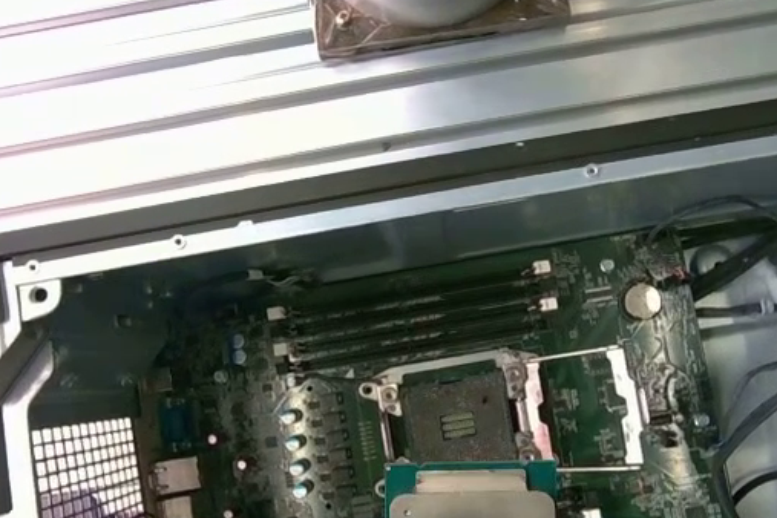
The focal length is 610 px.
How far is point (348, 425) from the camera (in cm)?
34.1
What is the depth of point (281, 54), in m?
0.386
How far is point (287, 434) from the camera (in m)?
0.341
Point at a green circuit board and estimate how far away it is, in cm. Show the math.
Pixel: (272, 371)
Opposite edges: (203, 475), (713, 420)
Size in the image = √((713 - 203)² + (475 - 420)²) = 513 px
Real size ≈ 28.2 cm
Distance = focal length × real size / size in the image = 610 × 28.2 / 513 = 33.5 cm
